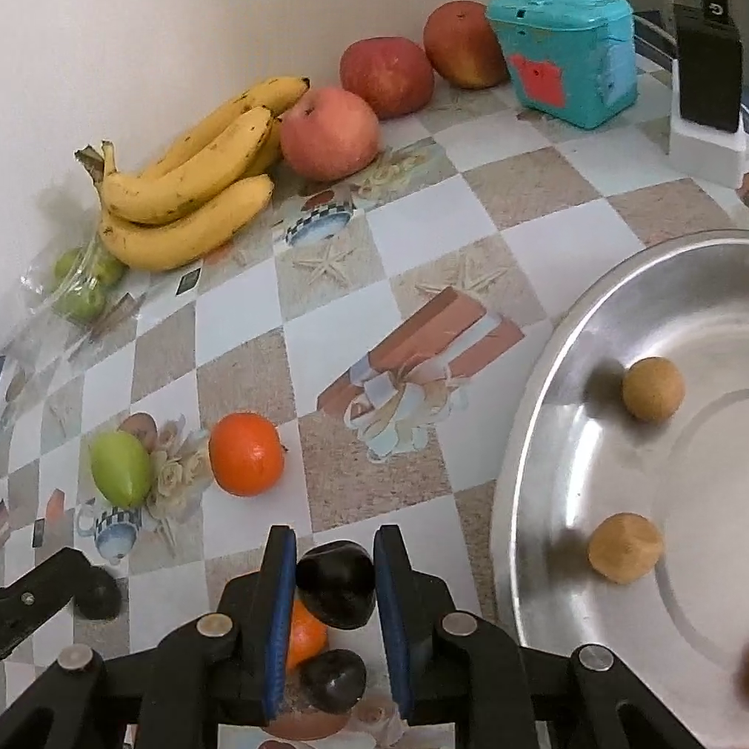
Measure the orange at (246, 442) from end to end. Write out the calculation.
Actual size ≈ 3.8 cm
Edge pixels: (246, 412), (246, 495)
Apparent size = 495 - 412 = 83 px
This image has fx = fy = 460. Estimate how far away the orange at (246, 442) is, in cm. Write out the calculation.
Distance = focal length · actual size / apparent size = 460 · 3.8 / 83 = 21.1 cm
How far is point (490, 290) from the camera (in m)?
0.204
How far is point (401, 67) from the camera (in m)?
0.258
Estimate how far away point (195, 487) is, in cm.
24.9
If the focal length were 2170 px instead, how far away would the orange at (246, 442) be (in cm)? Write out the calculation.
Distance = focal length · actual size / apparent size = 2170 · 3.8 / 83 = 99.3 cm
